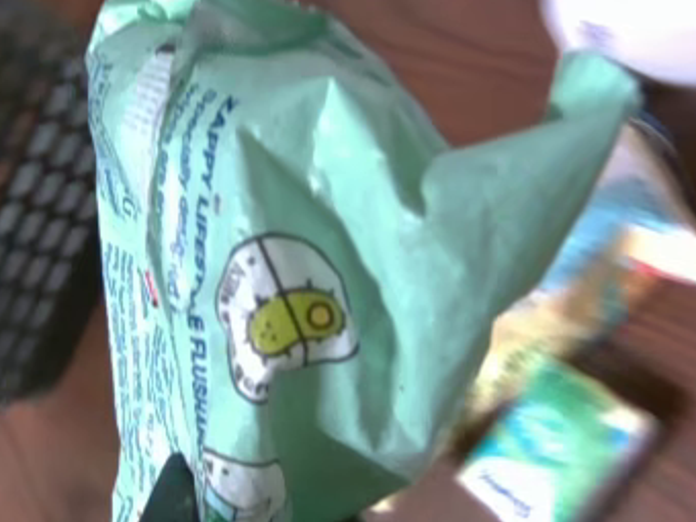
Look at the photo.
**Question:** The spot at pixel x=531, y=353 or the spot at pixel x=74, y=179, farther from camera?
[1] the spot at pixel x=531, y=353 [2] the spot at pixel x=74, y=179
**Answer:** 2

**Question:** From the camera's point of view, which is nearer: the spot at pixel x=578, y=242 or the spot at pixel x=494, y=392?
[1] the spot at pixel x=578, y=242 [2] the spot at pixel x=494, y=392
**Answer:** 1

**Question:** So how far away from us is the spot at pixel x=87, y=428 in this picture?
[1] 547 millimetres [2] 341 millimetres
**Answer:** 1

